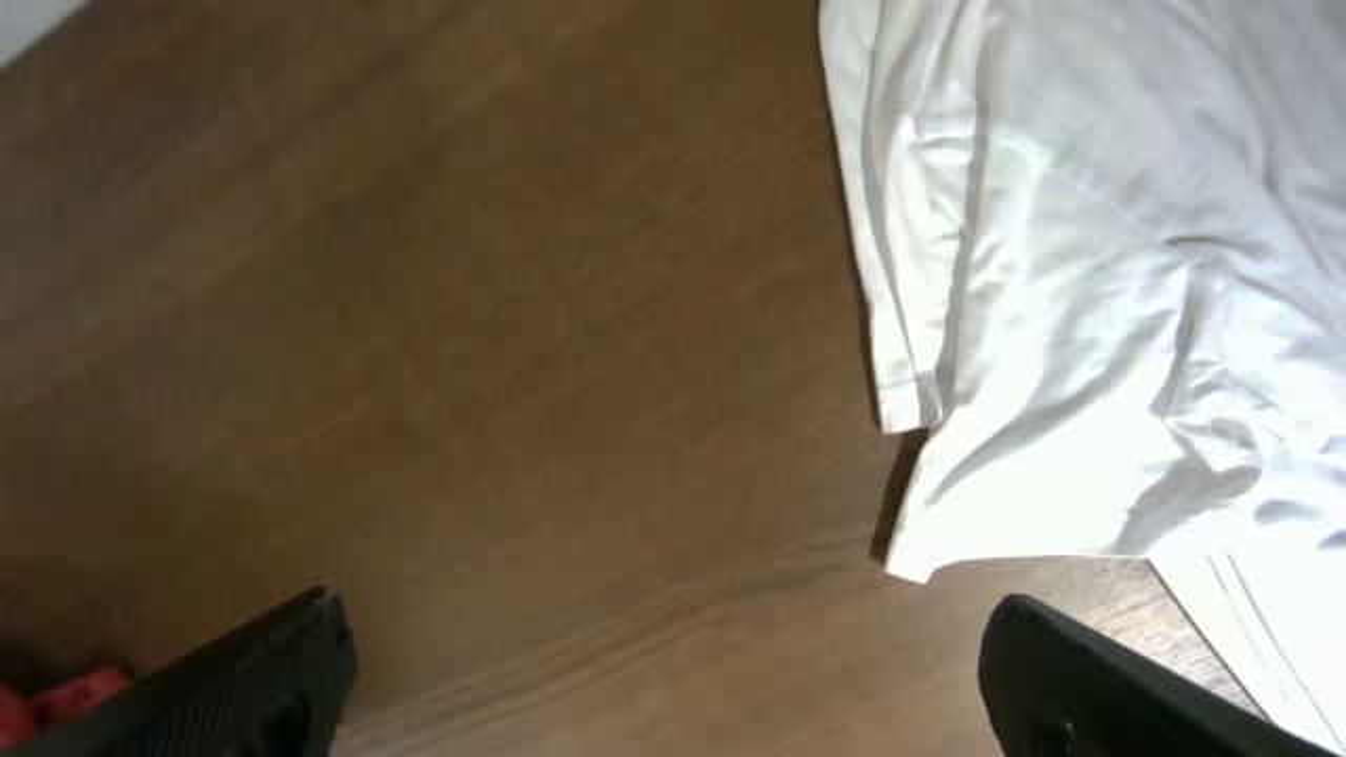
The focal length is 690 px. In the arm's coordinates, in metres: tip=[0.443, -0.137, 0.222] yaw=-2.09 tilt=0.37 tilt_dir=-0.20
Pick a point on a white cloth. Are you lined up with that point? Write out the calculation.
White cloth: pixel (1090, 146)
Going straight down, the gripper lands at: (726, 412)
Error right in the image ≈ 0.150 m
Error up in the image ≈ 0.117 m
Image right, in the arm's axes = (cos(yaw), sin(yaw)) = (cos(-2.09), sin(-2.09)) = (-0.496, -0.868)
Image up, in the arm's axes = (-sin(yaw), cos(yaw)) = (0.868, -0.496)
Move = error right · image right + error up · image up = 0.150 · (-0.496, -0.868) + 0.117 · (0.868, -0.496) = (0.027, -0.188) m
Target = tip + move = (0.443, -0.137) + (0.027, -0.188) = (0.470, -0.325) m
Distance to move = √(0.027² + (-0.188)²) = 0.190 m
Lined up (within 0.02 m)? 0.190 ≥ 0.02, so no
